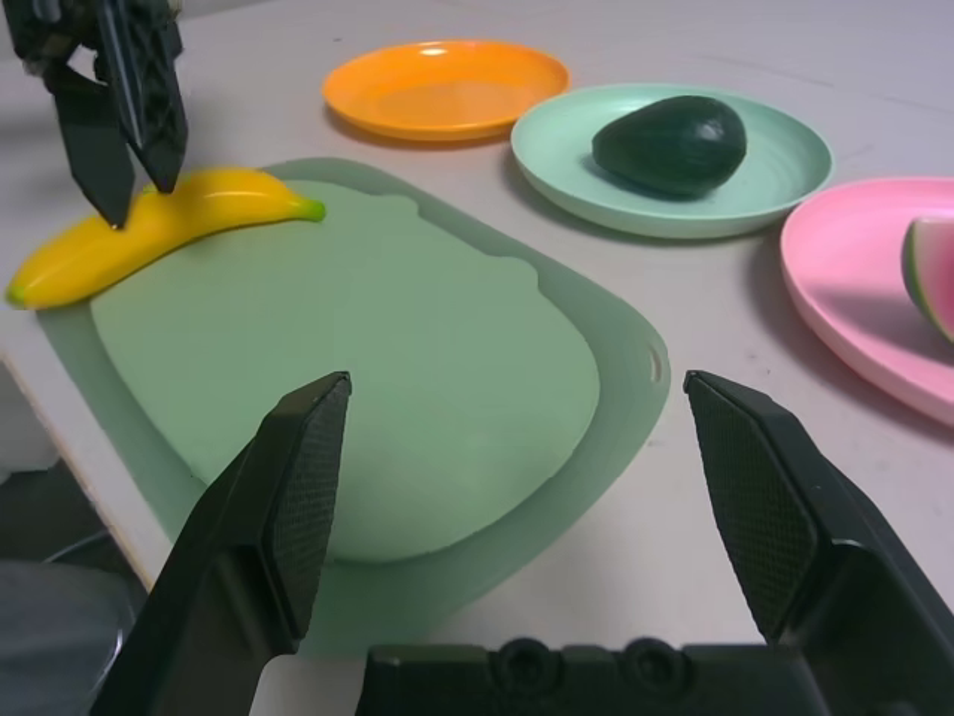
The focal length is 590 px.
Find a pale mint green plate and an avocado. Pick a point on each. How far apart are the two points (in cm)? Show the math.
Pale mint green plate: at (790, 163), depth ≈ 36.6 cm
Avocado: at (677, 148), depth ≈ 32.7 cm
Gap in the image plane ≈ 8.6 cm
Depth gap = 36.6 - 32.7 = 3.9 cm
Total distance = sqrt(gap in the image plane^2 + depth gap^2) = sqrt(8.6^2 + 3.9^2) = 9.4 cm
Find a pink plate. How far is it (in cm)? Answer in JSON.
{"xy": [842, 239], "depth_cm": 30.5}
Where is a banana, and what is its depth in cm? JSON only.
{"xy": [91, 257], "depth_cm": 29.6}
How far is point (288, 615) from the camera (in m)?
0.09
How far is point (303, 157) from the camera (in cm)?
41.4
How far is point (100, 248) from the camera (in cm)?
29.9
